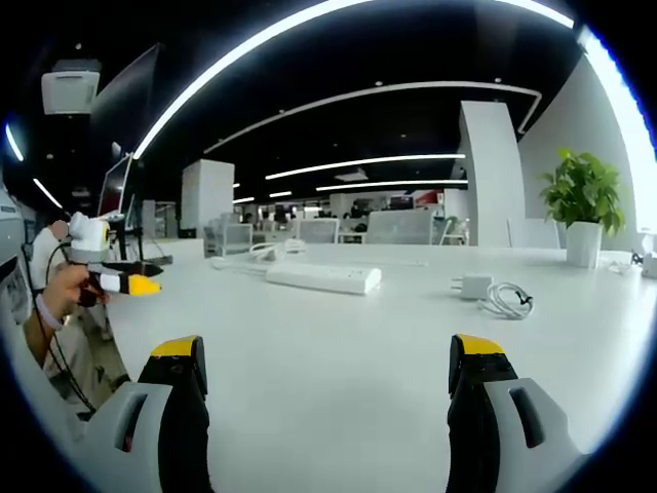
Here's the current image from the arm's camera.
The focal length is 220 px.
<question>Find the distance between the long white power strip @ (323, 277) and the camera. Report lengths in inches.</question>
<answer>14.0 in</answer>
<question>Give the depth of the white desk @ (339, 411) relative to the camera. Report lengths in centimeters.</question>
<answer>10.0 cm</answer>
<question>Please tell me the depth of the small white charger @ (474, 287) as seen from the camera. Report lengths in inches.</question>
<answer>10.2 in</answer>
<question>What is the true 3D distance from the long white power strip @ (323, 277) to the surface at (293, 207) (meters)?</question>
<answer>4.805 m</answer>
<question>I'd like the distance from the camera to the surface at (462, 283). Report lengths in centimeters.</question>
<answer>27.1 cm</answer>
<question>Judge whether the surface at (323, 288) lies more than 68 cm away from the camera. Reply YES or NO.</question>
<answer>NO</answer>
